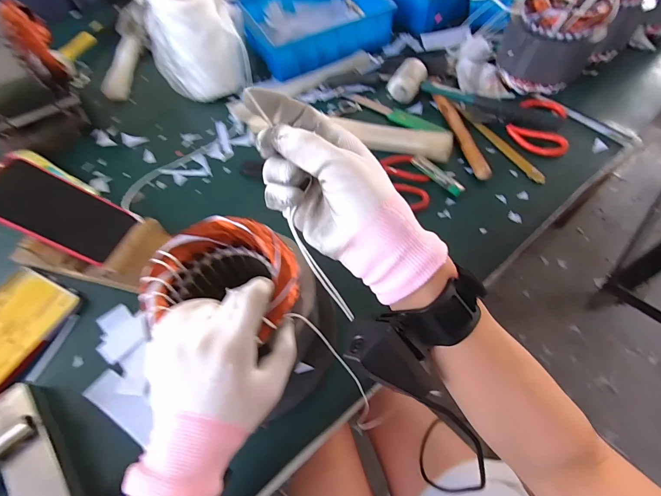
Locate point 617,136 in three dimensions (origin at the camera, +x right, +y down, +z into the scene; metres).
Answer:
(0.480, -0.186, 0.531)

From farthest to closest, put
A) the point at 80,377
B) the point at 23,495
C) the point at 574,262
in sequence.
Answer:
the point at 574,262, the point at 80,377, the point at 23,495

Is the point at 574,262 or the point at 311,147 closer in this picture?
the point at 311,147

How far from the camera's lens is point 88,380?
0.403 meters

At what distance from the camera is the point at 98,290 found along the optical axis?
18.18 inches

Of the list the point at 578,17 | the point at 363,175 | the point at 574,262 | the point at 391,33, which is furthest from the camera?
the point at 574,262

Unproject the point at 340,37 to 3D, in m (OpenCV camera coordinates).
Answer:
(0.020, -0.407, 0.631)

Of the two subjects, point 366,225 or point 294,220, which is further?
point 294,220

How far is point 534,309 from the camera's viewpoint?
110.1 centimetres

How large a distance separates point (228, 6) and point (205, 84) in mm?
137

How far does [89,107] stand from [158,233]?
40.0cm

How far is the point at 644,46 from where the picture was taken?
23.19 inches

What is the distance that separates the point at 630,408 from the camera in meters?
1.009

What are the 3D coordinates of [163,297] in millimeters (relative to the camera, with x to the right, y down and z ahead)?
(-139, 41, 290)

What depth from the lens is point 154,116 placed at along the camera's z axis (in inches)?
24.50

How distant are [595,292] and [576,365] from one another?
10.71 inches

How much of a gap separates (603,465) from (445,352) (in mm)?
133

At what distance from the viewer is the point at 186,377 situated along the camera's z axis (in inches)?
9.17

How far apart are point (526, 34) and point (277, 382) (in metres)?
0.608

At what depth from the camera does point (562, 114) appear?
1.743 ft

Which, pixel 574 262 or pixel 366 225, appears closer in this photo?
pixel 366 225

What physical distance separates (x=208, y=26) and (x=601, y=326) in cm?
133.9

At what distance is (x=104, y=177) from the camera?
1.849 ft
